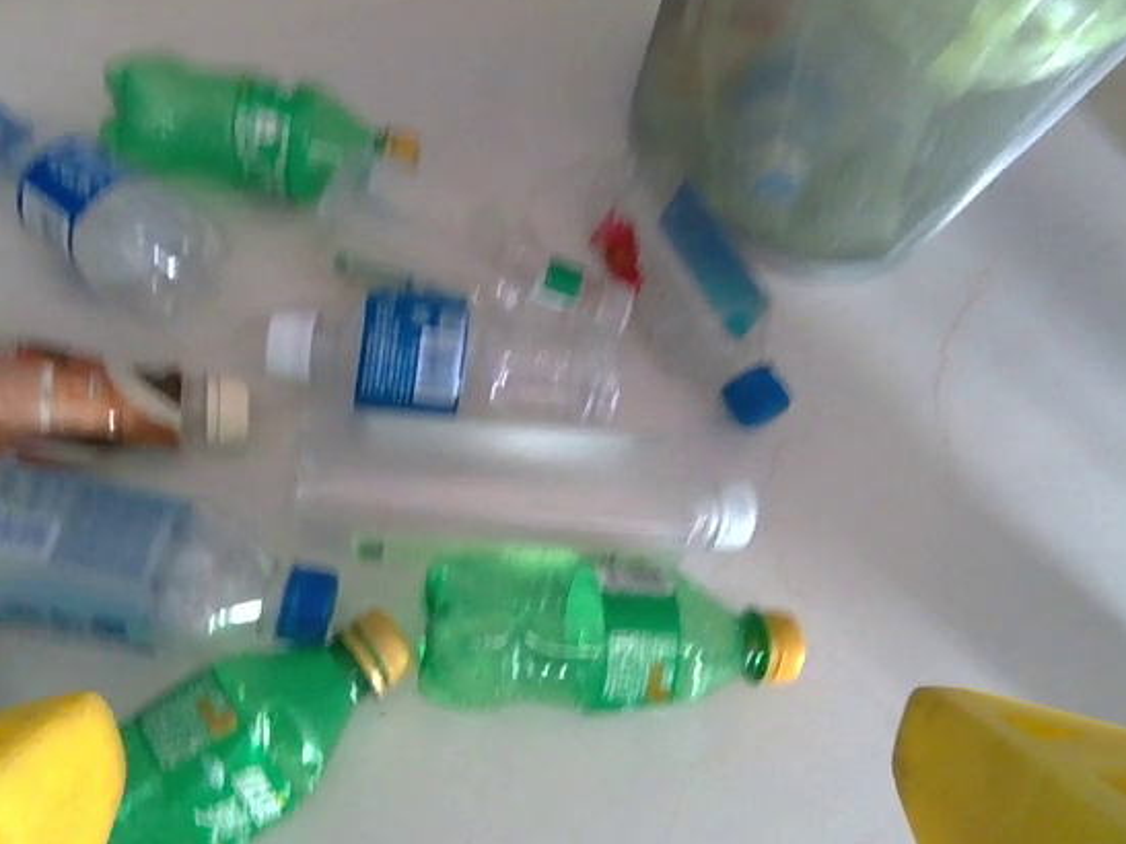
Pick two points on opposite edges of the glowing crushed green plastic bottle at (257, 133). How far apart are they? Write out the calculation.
Actual size ≈ 5.6 cm
Edges: (247, 190), (268, 79)
Size in pixels = √((268 − 247)² + (190 − 79)²) = 113 px
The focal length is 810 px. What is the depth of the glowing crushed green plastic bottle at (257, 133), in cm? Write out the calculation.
Depth = focal length × actual size / size in pixels = 810 × 5.6 / 113 = 40.1 cm
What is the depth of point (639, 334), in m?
0.45
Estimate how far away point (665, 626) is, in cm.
31.2
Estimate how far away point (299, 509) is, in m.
0.32
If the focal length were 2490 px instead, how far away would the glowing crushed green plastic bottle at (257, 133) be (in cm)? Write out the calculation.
Depth = focal length × actual size / size in pixels = 2490 × 5.6 / 113 = 123.4 cm
